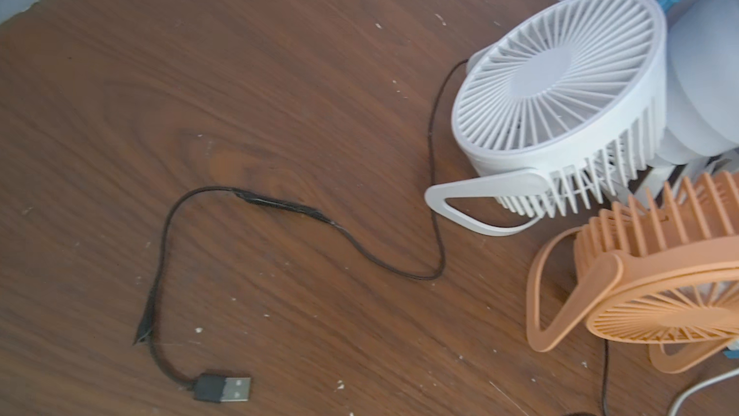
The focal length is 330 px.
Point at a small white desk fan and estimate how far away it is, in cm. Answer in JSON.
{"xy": [569, 162], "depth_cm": 20.1}
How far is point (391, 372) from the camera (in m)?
0.231
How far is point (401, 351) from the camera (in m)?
0.237
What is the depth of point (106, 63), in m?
0.214
